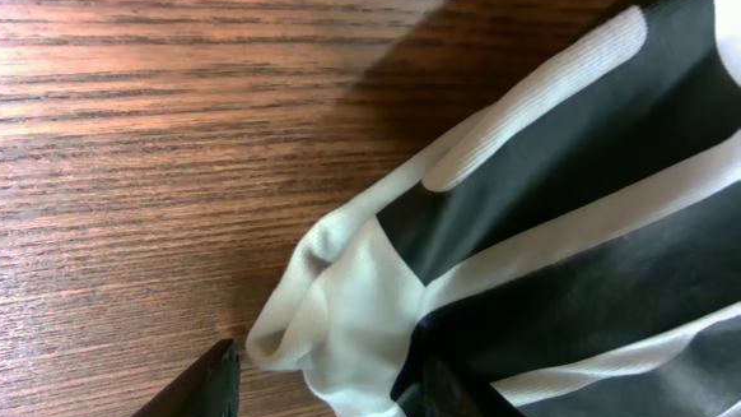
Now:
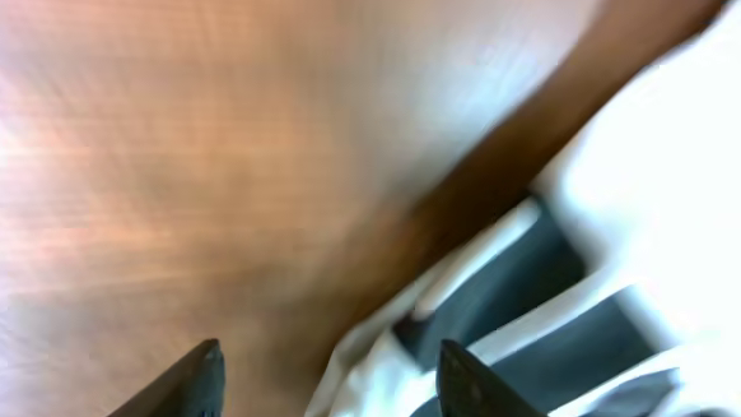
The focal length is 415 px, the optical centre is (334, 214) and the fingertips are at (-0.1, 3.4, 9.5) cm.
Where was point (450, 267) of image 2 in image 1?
[476, 127]
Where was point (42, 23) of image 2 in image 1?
out of view
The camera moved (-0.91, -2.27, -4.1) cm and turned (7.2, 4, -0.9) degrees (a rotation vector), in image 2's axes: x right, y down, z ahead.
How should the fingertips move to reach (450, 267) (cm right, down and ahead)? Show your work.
In image 1: (476, 127)
Lens distortion: small
With the camera's turn undone = (476, 127) rotated by (-7.2, -4, 0.9) degrees = (443, 183)
Disparity in y = 183 - 267 = -84 px
Pixels from centre = 183 - 214 = -31 px
Depth = (focal length * move down - pixels from centre * move ahead) / disparity = (415 * (-2.27) - (-31) * (-4.1)) / (-84) = (-942.05 - 127.1) / (-84) = -1069.15 / (-84) = 12.7 cm
Right of the camera = (x - centre x) * depth / focal length = (450 - 334) * 12.7 / 415 = 3.5 cm
Down from the camera = (y - centre y) * depth / focal length = (267 - 214) * 12.7 / 415 = 1.6 cm
Offset = (right, down, depth) - fingertips = (3.5, 1.6, 12.7) - (-0.1, 3.4, 9.5) = (3.6, -1.8, 3.2) cm
Would the fingertips close on that exact spot? no
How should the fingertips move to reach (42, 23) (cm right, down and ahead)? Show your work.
In image 1: out of view, so can't triangulate
Depth ≈ 8.5 cm
Right of the camera = (x - centre x) * depth / focal length = (42 - 334) * 8.5 / 415 = -6.0 cm
Down from the camera = (y - centre y) * depth / focal length = (23 - 214) * 8.5 / 415 = -3.9 cm
Offset = (right, down, depth) - fingertips = (-6.0, -3.9, 8.5) - (-0.1, 3.4, 9.5) = (-5.9, -7.3, -1.0) cm
Would the fingertips close on that exact spot? no
